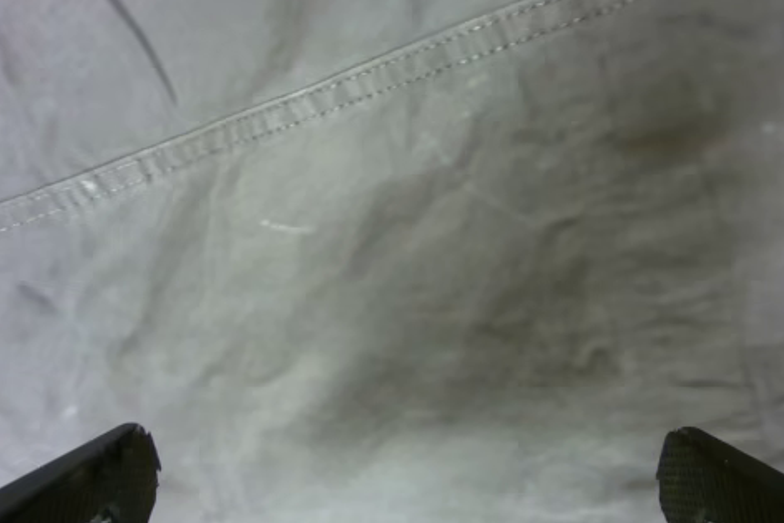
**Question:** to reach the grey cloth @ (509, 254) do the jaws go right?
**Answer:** Yes.

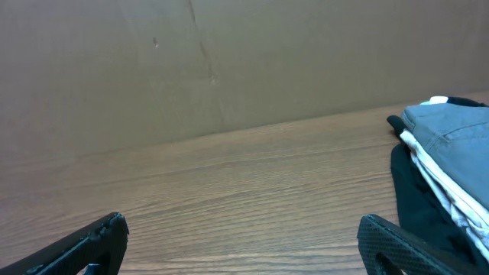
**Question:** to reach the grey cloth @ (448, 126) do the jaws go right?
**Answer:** Yes.

